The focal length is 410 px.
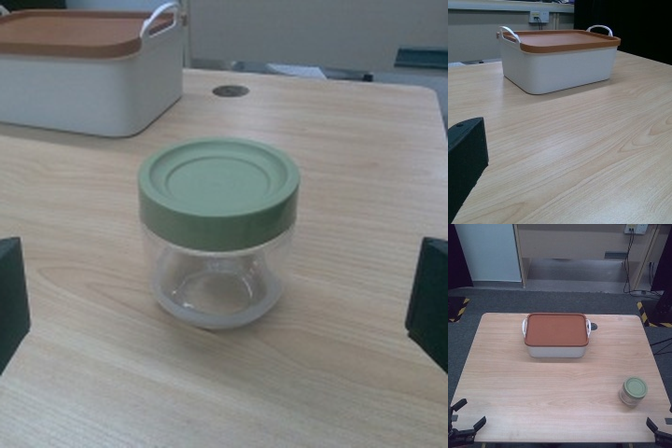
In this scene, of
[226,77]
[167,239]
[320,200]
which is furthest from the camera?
[226,77]

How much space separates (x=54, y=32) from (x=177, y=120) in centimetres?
22.6

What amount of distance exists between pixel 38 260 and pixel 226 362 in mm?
185

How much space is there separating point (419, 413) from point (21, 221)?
13.87 inches

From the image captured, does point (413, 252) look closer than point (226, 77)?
Yes

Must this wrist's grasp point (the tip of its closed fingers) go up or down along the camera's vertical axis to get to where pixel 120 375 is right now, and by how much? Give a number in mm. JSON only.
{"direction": "down", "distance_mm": 85}

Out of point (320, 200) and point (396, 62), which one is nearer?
point (320, 200)

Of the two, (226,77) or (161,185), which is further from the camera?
(226,77)

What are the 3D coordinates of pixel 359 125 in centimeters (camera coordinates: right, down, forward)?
(18.4, -13.5, 58.1)

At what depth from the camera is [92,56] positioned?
0.452m

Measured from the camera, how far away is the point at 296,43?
174.3cm

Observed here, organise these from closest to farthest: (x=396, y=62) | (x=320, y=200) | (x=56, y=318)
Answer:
(x=56, y=318), (x=320, y=200), (x=396, y=62)

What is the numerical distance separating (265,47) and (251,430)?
1.813 m

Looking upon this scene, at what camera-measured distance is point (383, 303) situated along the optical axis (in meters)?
0.303

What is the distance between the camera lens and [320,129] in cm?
56.6

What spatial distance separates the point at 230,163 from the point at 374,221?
0.189 metres

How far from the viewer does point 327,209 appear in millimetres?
403

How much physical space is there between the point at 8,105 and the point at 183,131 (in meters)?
0.249

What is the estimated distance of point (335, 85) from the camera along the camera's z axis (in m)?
0.741

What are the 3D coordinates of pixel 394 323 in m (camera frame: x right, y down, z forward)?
(0.115, 0.068, 0.288)

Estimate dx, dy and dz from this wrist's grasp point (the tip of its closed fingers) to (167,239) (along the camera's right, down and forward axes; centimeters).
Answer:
(-2.8, 0.0, 11.0)

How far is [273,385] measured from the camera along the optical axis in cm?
24.5

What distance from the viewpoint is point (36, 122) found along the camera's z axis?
1.767 feet

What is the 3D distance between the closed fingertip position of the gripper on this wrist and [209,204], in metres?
0.112

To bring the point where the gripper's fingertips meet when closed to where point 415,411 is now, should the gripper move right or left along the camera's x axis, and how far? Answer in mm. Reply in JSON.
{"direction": "right", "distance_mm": 109}

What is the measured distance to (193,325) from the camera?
27.9 centimetres

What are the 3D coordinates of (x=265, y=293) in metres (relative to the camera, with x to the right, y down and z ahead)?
(0.025, 0.043, 0.253)
